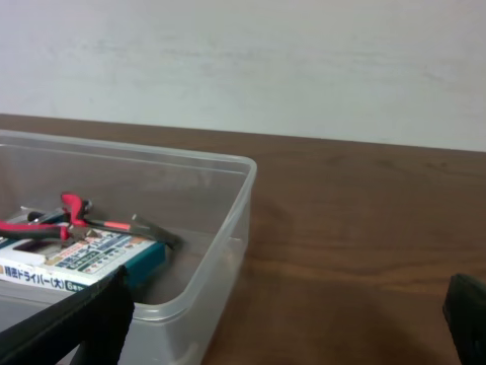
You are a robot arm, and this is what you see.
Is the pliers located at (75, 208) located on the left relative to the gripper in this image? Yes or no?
Yes
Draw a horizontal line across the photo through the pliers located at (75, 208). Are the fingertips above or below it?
Below
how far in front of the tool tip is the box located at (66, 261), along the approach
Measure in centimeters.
14.9cm
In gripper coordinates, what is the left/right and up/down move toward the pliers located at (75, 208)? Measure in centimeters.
22.2cm left, 9.7cm down
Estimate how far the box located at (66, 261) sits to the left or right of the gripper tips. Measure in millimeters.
186mm left
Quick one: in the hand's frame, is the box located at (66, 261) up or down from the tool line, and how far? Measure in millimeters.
104mm down
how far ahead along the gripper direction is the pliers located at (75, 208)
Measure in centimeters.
22.6cm
